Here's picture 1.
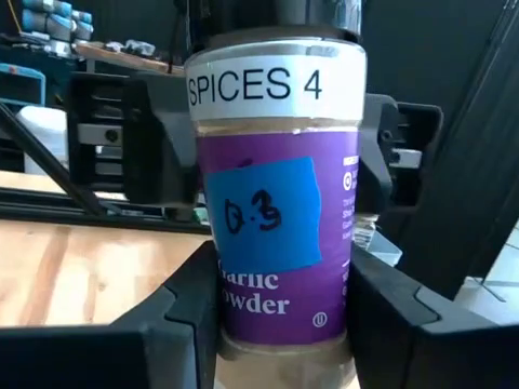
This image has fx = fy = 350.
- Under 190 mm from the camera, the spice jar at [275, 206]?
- yes
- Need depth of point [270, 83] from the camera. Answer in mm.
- about 72 mm
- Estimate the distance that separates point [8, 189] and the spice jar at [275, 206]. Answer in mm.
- about 628 mm
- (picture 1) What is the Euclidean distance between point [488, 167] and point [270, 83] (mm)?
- about 1832 mm
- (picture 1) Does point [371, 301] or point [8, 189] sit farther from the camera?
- point [8, 189]
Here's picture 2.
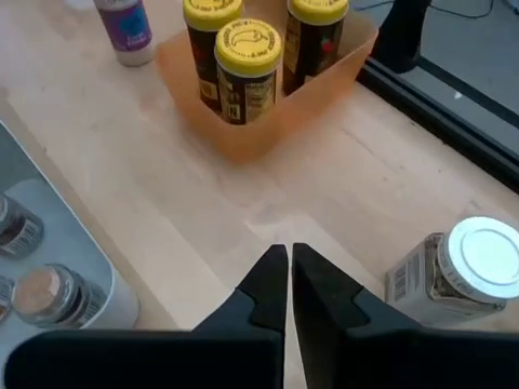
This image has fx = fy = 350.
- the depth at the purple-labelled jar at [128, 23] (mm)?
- about 349 mm
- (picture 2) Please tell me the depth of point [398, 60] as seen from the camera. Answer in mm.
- about 1552 mm
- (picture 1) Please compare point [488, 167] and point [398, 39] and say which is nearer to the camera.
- point [398, 39]
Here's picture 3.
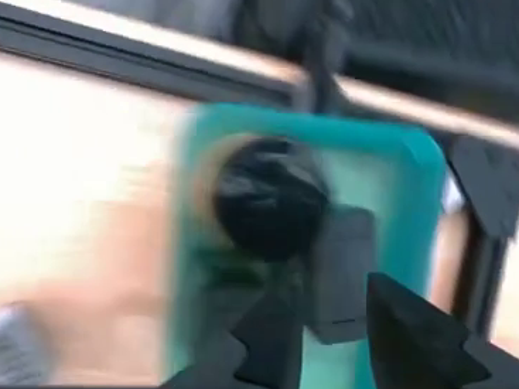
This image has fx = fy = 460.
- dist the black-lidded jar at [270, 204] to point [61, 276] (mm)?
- about 146 mm
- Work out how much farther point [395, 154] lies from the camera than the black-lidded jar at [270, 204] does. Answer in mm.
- about 102 mm
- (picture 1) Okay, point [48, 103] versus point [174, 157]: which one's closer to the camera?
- point [174, 157]
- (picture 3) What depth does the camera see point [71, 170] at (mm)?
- about 245 mm
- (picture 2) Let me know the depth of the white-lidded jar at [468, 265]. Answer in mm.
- about 179 mm
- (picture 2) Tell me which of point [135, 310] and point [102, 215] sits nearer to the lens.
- point [135, 310]
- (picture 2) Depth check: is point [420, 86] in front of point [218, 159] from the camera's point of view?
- no
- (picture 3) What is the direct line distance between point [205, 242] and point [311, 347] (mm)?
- about 131 mm
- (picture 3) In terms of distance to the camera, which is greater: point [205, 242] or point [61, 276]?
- point [61, 276]
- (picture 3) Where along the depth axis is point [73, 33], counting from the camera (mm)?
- about 230 mm
